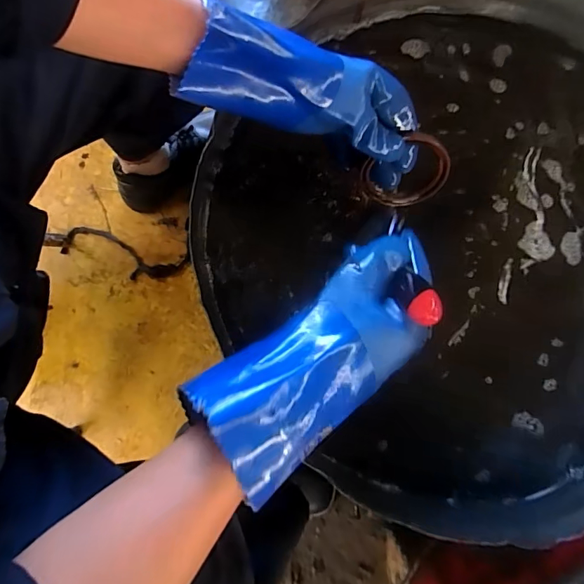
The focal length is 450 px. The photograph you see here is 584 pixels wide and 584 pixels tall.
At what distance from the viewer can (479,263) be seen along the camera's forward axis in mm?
508

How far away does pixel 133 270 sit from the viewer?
2.586 feet

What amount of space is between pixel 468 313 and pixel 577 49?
34.2cm

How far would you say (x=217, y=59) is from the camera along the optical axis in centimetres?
31.9

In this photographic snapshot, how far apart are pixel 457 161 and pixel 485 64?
13.0 centimetres

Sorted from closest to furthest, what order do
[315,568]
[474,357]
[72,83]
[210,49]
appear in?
[210,49] < [72,83] < [474,357] < [315,568]

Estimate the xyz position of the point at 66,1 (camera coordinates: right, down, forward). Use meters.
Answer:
(-0.163, -0.209, 0.297)

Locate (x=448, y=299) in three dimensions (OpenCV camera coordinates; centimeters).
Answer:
(17.2, 0.5, 50.6)

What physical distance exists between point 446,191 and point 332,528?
558 millimetres

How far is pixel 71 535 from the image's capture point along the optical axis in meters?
0.275

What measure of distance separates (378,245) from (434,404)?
23.4 cm

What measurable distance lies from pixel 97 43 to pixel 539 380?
53.4cm

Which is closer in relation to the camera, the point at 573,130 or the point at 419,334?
the point at 419,334

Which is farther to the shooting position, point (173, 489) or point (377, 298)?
point (377, 298)

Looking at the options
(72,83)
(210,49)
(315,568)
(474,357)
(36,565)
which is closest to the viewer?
(36,565)

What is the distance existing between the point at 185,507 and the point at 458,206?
41.5 cm

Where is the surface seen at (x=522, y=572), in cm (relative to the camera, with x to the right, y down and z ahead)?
(21.6, 25.9, 46.8)

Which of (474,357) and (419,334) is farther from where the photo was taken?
(474,357)

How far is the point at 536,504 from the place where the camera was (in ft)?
1.585

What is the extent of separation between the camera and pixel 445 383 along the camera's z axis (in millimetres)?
505

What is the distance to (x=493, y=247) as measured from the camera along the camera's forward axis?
51.0 centimetres

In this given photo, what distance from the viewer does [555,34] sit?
1.669 ft

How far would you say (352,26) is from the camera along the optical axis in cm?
52.3
